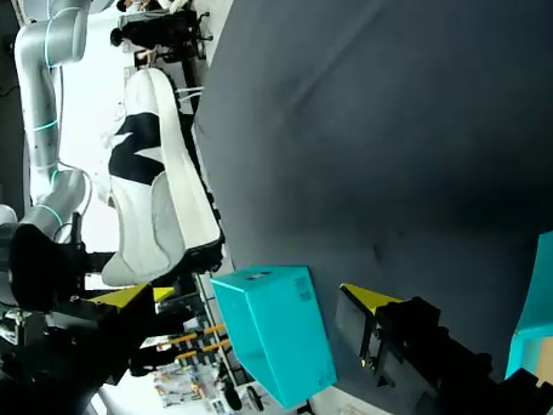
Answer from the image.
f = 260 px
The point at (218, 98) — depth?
73.6 centimetres
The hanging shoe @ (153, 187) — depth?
20.1 centimetres
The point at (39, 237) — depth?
13.8 centimetres
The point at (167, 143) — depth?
22.5 centimetres
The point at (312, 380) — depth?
46.3 centimetres
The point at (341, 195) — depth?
38.4 centimetres
